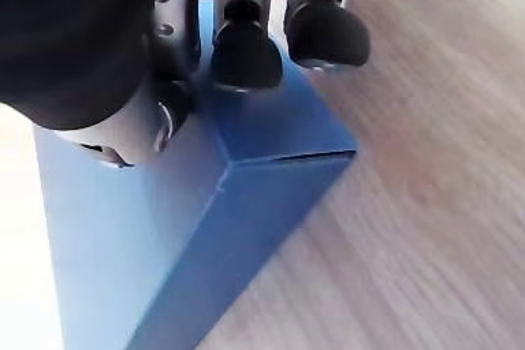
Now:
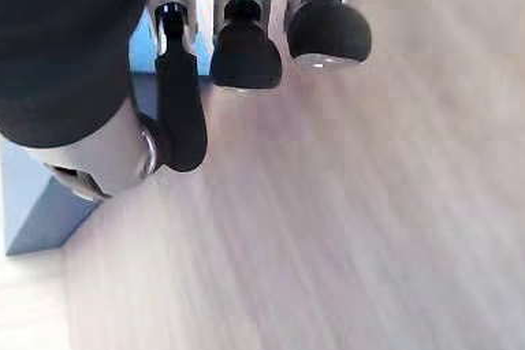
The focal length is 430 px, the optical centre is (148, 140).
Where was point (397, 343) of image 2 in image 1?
out of view
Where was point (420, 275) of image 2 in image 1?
out of view
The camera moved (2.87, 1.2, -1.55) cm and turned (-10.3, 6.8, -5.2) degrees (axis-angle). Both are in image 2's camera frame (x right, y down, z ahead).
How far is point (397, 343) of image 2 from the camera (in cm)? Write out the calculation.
In image 1: out of view, so can't triangulate
Depth by eye ≈ 13.9 cm
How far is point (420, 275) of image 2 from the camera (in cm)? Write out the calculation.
In image 1: out of view, so can't triangulate
Depth by eye ≈ 13.5 cm
